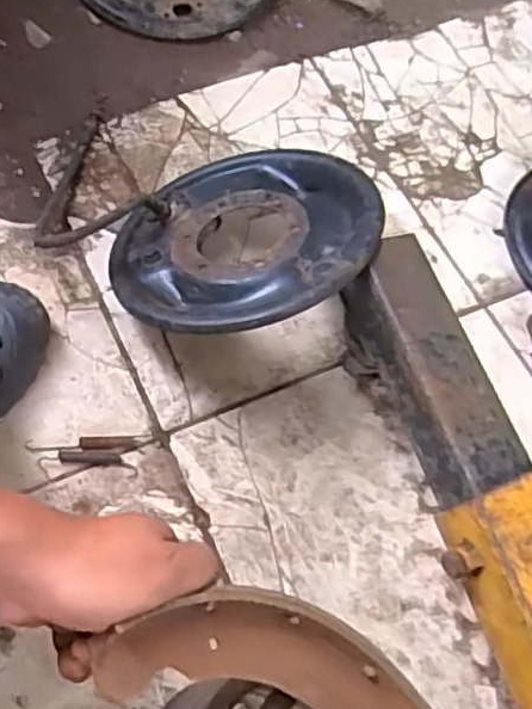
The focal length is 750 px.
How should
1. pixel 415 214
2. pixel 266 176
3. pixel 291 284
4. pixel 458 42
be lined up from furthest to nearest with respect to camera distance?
pixel 458 42
pixel 415 214
pixel 266 176
pixel 291 284

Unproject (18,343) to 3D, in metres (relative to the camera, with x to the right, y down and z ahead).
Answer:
(-0.240, -0.011, 0.693)

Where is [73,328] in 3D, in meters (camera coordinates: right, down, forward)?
(-0.206, -0.028, 0.769)

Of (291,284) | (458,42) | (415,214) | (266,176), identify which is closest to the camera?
(291,284)

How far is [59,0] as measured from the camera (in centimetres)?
92.8

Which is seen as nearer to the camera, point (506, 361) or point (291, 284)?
point (291, 284)

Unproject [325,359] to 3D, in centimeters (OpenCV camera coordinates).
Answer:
(5.7, 0.3, 82.4)

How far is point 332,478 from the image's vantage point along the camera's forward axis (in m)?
0.775

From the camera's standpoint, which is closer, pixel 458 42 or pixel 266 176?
pixel 266 176

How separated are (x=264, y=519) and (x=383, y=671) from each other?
14.02 inches

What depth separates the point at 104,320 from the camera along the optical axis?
0.788 m

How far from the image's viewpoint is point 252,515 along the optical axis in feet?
2.442

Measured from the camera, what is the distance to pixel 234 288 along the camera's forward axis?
0.710 m

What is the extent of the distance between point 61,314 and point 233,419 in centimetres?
21.1

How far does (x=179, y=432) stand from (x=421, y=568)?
259 mm

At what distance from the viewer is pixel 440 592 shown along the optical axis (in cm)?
75.9

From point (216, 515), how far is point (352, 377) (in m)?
0.207

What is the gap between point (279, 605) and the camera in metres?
0.377

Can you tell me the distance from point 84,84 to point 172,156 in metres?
0.157

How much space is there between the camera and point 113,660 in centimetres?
33.8

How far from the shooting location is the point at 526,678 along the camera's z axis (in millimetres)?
603

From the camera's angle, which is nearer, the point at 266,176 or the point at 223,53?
the point at 266,176

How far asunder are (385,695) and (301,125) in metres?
0.722
